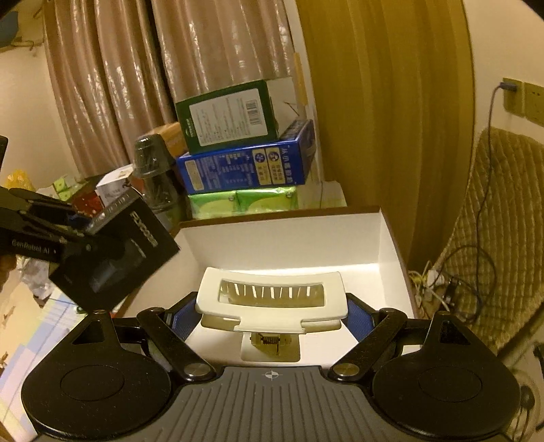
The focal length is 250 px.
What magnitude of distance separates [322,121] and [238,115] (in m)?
0.267

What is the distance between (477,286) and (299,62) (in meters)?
0.944

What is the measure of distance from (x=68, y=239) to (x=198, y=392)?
189mm

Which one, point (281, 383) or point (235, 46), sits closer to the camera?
point (281, 383)

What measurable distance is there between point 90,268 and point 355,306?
0.726ft

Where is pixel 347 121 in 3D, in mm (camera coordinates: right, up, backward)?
(200, 298, -596)

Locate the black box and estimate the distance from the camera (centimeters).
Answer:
[141, 256], 22.8 centimeters

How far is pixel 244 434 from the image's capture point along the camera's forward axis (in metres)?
0.037

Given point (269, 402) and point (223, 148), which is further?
point (223, 148)

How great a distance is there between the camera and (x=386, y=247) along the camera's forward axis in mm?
337

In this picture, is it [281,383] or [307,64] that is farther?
[307,64]

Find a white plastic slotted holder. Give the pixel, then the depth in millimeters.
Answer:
(272, 299), 128 millimeters

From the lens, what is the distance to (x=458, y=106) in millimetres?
514

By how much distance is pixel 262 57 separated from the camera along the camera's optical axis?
45.18 inches

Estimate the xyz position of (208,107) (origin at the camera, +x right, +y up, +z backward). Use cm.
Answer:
(-12.2, 24.8, -44.0)

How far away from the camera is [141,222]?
0.221m

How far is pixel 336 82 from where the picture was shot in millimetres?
540

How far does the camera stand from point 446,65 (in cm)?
45.3

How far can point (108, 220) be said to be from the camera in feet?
0.653
